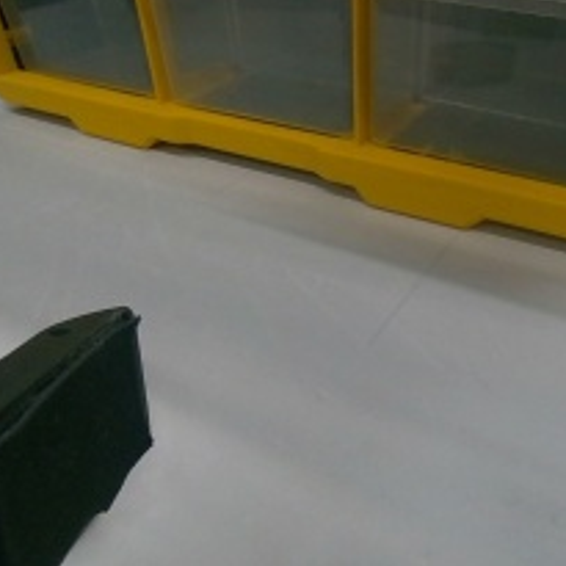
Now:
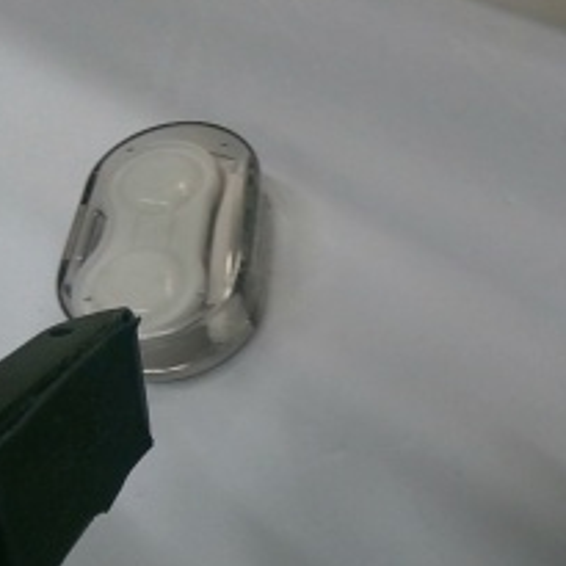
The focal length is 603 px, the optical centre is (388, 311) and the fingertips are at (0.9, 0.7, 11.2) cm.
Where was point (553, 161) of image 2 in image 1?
[361, 362]
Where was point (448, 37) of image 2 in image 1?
[284, 268]
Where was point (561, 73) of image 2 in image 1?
[371, 292]
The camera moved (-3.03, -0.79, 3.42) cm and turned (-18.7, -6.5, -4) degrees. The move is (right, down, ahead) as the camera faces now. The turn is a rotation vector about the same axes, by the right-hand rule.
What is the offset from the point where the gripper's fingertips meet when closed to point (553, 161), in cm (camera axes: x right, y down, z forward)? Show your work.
Same point in image 1: (361, 362)
Lens distortion: small
Without the rotation = (361, 362) rotated by (18.7, 6.5, 4) degrees = (434, 162)
Disparity in x = 434 - 553 = -119 px
Pixels from centre = 434 - 388 = 46 px
Depth = (focal length * move right - pixels from centre * move ahead) / disparity = (603 * (-3.03) - 46 * 3.42) / (-119) = (-1827.09 - 157.32) / (-119) = -1984.41 / (-119) = 16.7 cm
Right of the camera = (x - centre x) * depth / focal length = (553 - 388) * 16.7 / 603 = 4.6 cm
Down from the camera = (y - centre y) * depth / focal length = (161 - 311) * 16.7 / 603 = -4.2 cm
From the fingertips = (right, down, depth) - fingertips = (4.6, -4.2, 16.7) - (0.9, 0.7, 11.2) = (3.7, -4.9, 5.5) cm
Would the fingertips close on that exact spot? no
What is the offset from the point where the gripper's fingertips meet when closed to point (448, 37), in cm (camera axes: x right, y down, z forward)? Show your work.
Same point in image 1: (284, 268)
Lens distortion: small
Without the rotation = (284, 268) rotated by (18.7, 6.5, 4) degrees = (359, 54)
Disparity in x = 359 - 448 = -89 px
Pixels from centre = 359 - 388 = -29 px
Depth = (focal length * move right - pixels from centre * move ahead) / disparity = (603 * (-3.03) - (-29) * 3.42) / (-89) = (-1827.09 - (-99.18)) / (-89) = -1727.91 / (-89) = 19.4 cm
Right of the camera = (x - centre x) * depth / focal length = (448 - 388) * 19.4 / 603 = 1.9 cm
Down from the camera = (y - centre y) * depth / focal length = (37 - 311) * 19.4 / 603 = -8.8 cm
From the fingertips = (right, down, depth) - fingertips = (1.9, -8.8, 19.4) - (0.9, 0.7, 11.2) = (1.0, -9.5, 8.2) cm
Would the fingertips close on that exact spot? no
